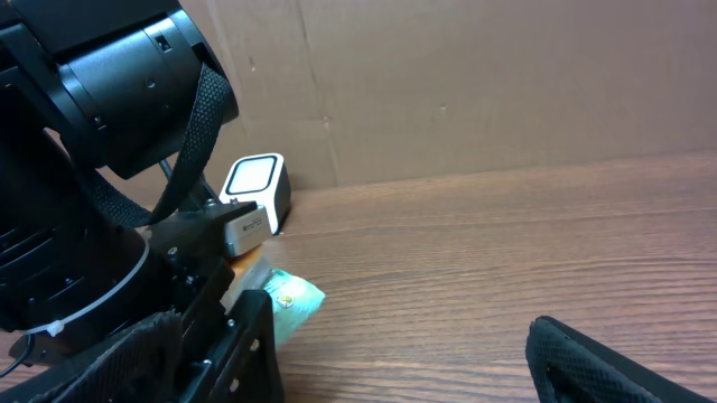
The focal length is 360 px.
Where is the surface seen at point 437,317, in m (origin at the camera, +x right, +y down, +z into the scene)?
(0.076, 0.109, 0.335)

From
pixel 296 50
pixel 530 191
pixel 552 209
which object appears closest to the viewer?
pixel 552 209

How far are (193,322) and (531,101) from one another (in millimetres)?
546

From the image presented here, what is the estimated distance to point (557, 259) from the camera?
1.237 ft

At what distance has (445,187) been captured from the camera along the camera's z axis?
0.573m

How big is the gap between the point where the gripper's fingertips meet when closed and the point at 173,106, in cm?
11.3

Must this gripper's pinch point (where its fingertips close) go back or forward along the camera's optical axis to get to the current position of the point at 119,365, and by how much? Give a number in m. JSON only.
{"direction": "back", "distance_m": 0.023}

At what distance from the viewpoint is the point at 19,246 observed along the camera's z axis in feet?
0.427

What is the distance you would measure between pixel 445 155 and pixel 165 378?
561 mm

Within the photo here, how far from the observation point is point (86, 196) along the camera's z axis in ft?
0.502

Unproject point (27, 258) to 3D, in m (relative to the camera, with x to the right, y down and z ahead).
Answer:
(-0.120, 0.021, 0.132)

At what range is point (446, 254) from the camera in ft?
1.367

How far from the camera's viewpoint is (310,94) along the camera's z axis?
592mm

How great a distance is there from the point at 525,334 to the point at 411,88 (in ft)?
1.277

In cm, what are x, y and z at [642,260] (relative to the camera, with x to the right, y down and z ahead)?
(28.2, 5.9, 35.3)

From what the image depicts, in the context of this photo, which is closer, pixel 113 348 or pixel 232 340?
pixel 113 348

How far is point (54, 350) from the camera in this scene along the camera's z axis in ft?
0.494

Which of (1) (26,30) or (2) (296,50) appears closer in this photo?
(1) (26,30)

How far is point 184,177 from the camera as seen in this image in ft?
0.509

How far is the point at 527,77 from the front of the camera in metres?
0.528

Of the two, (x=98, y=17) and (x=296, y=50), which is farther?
(x=296, y=50)

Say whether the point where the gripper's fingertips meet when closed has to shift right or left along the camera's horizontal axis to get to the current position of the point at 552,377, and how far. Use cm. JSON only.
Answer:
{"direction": "right", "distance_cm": 4.6}

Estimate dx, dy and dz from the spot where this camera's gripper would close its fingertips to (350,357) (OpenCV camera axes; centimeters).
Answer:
(-0.4, 10.1, 21.8)

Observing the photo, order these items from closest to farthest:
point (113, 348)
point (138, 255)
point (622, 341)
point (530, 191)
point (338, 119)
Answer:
1. point (113, 348)
2. point (138, 255)
3. point (622, 341)
4. point (530, 191)
5. point (338, 119)

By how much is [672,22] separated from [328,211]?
0.529 metres

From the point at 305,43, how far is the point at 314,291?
43.5 centimetres

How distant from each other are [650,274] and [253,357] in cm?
35.7
